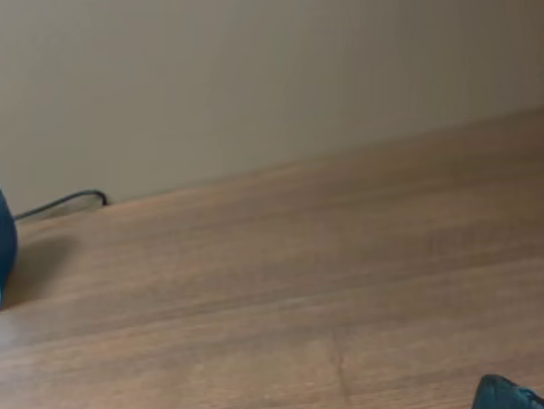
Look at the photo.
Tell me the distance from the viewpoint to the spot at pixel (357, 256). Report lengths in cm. It's 46.0 cm away.
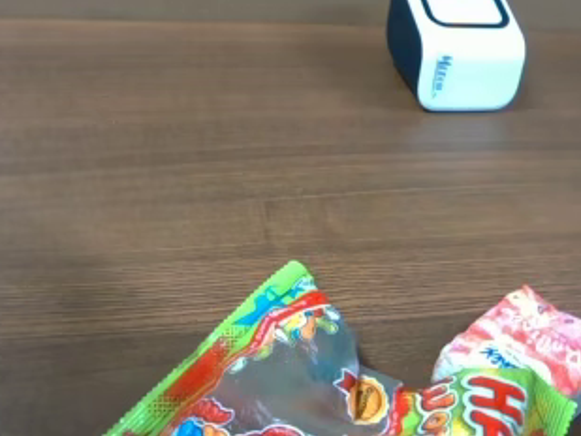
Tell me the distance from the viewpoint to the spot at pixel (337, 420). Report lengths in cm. It's 23.7 cm away.
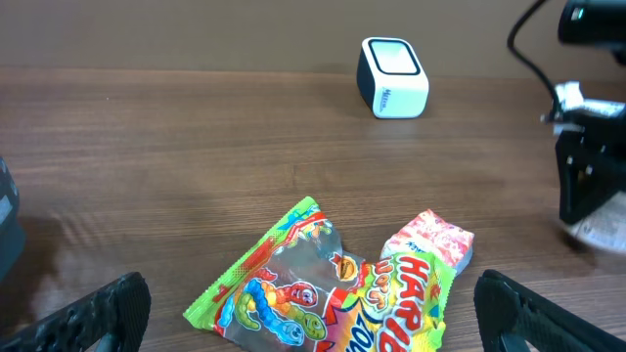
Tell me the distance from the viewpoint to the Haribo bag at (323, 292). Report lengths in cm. It's 20.1 cm away.
